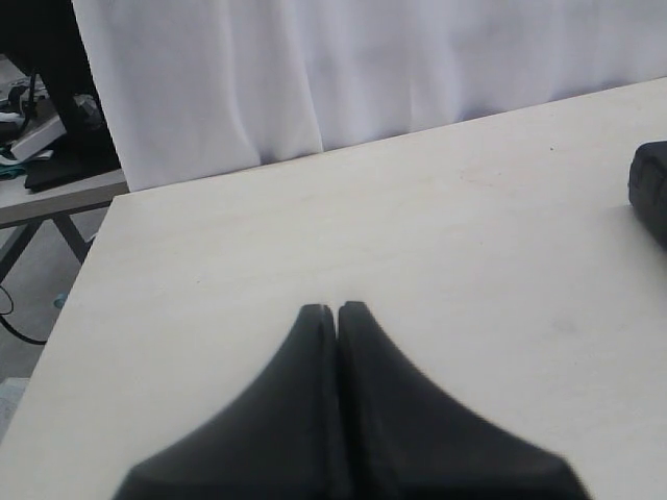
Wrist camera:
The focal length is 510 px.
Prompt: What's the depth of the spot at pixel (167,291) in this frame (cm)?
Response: I'd estimate 47.6 cm.

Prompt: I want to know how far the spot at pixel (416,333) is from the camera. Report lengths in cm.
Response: The camera is 38.0 cm from the spot at pixel (416,333).

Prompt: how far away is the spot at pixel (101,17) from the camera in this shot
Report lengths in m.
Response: Looks like 0.555 m.

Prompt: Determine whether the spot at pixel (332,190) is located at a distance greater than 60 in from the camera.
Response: nope

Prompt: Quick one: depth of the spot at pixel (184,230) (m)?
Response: 0.568 m from the camera.

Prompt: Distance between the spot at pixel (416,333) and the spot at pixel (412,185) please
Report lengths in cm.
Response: 23.1 cm

